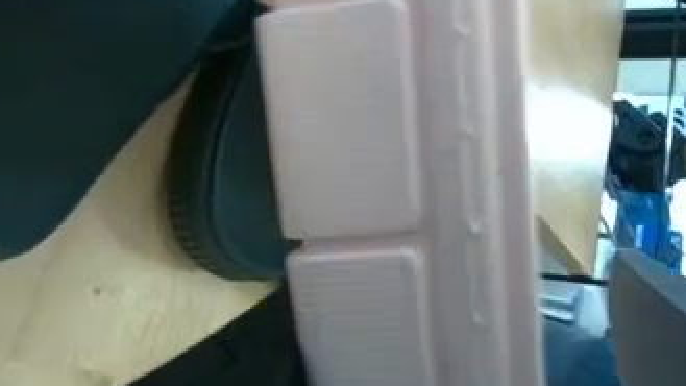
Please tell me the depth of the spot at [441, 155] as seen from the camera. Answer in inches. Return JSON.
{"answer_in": 2.7}

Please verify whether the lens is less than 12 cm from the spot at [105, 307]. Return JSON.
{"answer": false}

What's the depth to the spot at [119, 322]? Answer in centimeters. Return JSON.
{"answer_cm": 28.0}

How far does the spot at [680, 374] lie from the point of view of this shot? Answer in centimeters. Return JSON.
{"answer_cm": 7.8}

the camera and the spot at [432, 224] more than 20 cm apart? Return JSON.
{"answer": false}

